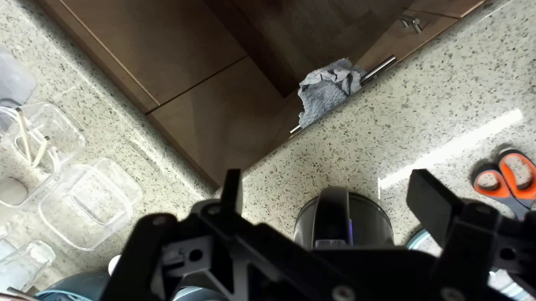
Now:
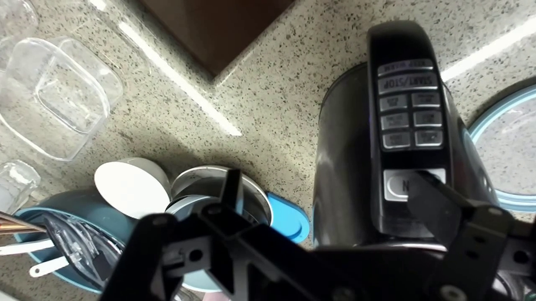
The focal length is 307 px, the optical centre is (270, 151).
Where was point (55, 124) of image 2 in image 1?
[80, 216]
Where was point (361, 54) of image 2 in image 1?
[324, 188]
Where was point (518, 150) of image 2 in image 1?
hidden
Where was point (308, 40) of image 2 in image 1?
[286, 175]
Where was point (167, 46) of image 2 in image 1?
[181, 169]
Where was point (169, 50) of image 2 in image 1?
[183, 172]
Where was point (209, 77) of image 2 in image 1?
[211, 191]
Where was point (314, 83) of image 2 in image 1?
[291, 204]
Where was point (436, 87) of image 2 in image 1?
hidden
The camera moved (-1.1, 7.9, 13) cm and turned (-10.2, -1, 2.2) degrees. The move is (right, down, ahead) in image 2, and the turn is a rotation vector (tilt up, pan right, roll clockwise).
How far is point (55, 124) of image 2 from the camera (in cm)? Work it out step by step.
In image 1: (80, 216)
Lens distortion: small
With the camera's turn undone = (80, 216) rotated by (10.2, 1, -2.2) degrees = (93, 167)
Parallax in y = 167 - 124 = 43 px
Pixels from centre = 167 - 151 = 16 px
Depth = (focal length * move down - pixels from centre * move ahead) / parallax = (307 * 7.9 - 16 * 13) / 43 = (2425.3 - 208) / 43 = 2217.3 / 43 = 51.6 cm
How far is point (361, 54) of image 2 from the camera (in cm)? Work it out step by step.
In image 1: (324, 188)
Lens distortion: small
With the camera's turn undone = (324, 188) rotated by (10.2, 1, -2.2) degrees = (330, 131)
Parallax in y = 131 - 54 = 77 px
Pixels from centre = 131 - 151 = -20 px
Depth = (focal length * move down - pixels from centre * move ahead) / parallax = (307 * 7.9 - (-20) * 13) / 77 = (2425.3 - (-260)) / 77 = 2685.3 / 77 = 34.9 cm
